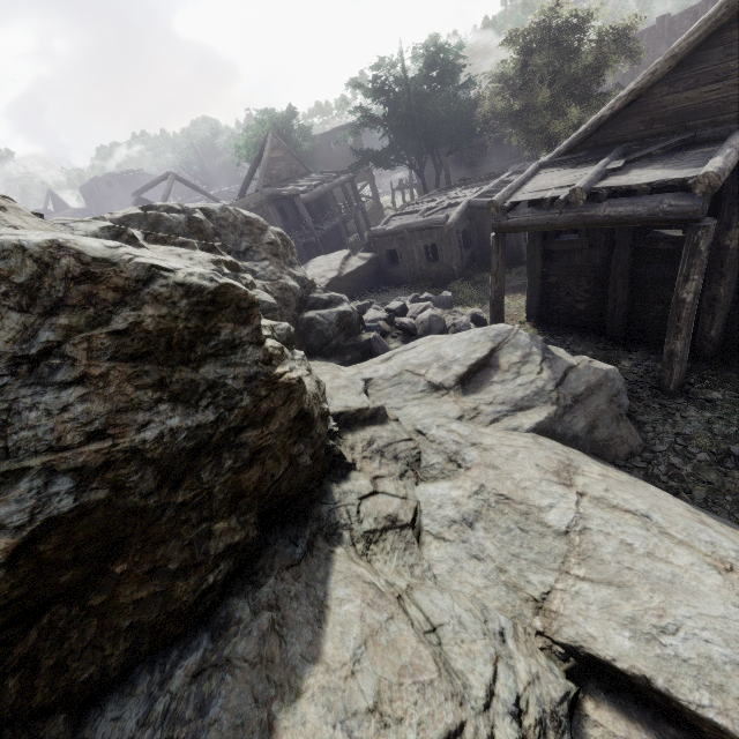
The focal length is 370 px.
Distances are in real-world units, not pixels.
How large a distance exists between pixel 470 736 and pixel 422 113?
36164 mm

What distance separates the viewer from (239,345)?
12.4 ft

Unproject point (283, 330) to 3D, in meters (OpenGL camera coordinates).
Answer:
(-1.35, 0.60, -5.78)

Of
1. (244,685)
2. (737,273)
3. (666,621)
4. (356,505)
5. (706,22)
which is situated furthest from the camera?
(737,273)

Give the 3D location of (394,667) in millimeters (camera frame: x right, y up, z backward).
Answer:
(206, -2482, -3072)

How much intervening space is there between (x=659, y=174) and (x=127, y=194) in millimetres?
71692

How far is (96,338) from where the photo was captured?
9.12 feet

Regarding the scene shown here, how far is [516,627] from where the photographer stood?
157 inches

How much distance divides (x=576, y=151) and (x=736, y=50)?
326 centimetres

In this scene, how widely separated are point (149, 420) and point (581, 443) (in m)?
7.84

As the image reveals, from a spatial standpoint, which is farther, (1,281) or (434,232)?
(434,232)

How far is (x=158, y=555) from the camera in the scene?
3.05m

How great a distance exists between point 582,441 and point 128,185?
2878 inches

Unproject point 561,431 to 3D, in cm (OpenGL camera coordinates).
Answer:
(398, -128, -766)

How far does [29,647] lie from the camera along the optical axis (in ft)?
8.20

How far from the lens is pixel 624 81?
53.6 metres

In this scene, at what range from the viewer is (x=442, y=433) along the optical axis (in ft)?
22.3

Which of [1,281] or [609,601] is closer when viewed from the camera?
[1,281]

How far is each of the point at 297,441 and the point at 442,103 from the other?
34.3 m

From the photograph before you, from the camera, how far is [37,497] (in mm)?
2320

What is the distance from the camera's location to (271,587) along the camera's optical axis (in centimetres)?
368

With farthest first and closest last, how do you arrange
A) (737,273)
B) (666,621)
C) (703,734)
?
(737,273)
(666,621)
(703,734)

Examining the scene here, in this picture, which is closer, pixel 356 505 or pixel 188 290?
pixel 188 290
